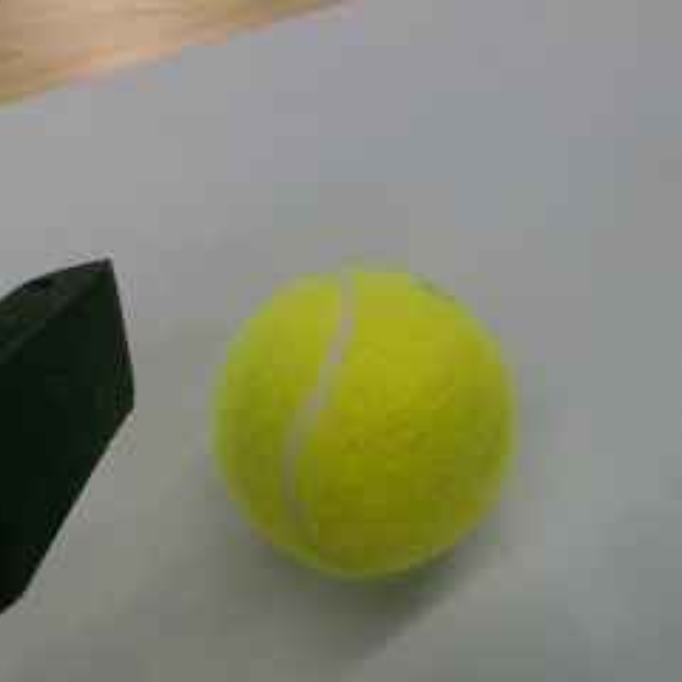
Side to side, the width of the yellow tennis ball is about 0.060 metres.
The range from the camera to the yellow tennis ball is 0.108 metres.
